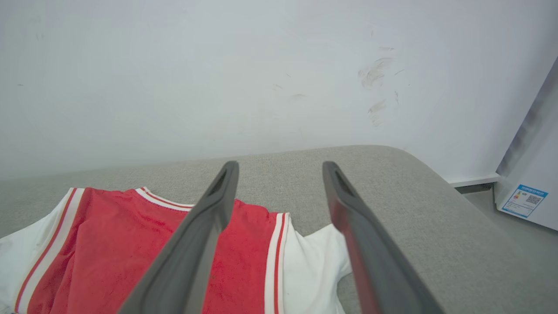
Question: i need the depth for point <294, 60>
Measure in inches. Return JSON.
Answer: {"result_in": 18.7}

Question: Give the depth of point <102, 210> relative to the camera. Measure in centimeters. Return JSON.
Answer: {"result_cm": 27.9}

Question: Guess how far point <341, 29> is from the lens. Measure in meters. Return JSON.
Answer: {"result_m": 0.451}

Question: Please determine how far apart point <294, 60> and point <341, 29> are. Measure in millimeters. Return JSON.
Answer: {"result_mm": 119}

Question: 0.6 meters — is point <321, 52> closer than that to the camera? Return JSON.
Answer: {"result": true}

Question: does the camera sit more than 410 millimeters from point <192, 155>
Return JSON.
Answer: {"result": true}

